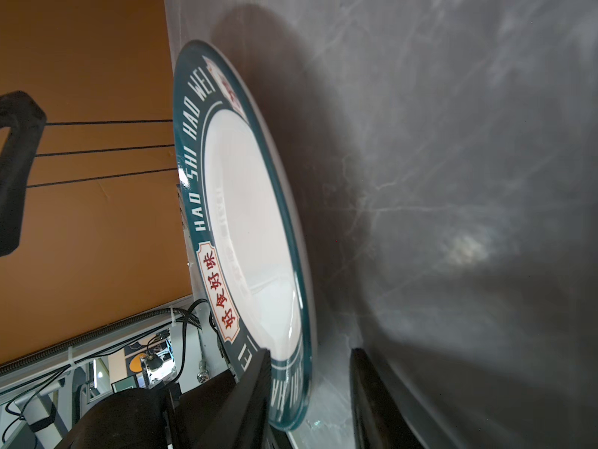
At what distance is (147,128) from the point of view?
0.358 metres

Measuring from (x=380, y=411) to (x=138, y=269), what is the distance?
1.722ft

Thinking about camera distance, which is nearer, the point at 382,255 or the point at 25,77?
the point at 382,255

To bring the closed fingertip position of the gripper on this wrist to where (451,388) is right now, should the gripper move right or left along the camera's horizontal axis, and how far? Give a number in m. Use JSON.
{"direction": "right", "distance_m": 0.038}

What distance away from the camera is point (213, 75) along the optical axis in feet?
0.373

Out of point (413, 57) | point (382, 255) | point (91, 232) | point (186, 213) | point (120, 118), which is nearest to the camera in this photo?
point (413, 57)

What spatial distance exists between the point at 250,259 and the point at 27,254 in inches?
15.85

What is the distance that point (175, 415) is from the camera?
0.761ft

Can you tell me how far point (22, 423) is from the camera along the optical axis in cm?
48.6

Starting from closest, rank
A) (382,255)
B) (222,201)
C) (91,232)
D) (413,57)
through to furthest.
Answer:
(413,57) < (382,255) < (222,201) < (91,232)

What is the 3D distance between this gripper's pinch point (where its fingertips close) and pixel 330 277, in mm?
30

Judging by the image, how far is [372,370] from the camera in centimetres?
7.9

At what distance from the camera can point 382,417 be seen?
0.063 metres

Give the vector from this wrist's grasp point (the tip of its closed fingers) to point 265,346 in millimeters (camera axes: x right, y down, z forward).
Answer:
(-25, 27, 73)

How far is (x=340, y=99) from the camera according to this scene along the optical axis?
0.249 feet

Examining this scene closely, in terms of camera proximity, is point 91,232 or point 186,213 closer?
point 186,213

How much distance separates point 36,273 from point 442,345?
0.537 meters

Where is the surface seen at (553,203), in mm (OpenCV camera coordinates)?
(44, -3, 41)

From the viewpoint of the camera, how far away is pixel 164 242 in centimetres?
47.7

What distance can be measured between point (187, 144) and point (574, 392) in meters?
0.222

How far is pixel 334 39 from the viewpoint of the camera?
7.3 centimetres

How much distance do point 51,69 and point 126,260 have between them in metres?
0.282

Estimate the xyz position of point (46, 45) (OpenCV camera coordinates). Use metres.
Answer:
(-0.258, -0.171, 0.264)

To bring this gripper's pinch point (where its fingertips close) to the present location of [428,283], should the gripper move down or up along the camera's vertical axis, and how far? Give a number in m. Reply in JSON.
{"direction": "up", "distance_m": 0.033}

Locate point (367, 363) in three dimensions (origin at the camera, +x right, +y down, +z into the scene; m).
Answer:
(0.023, 0.042, 0.082)

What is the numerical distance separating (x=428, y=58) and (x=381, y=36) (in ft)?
0.049

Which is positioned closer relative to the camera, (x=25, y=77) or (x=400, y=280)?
(x=400, y=280)
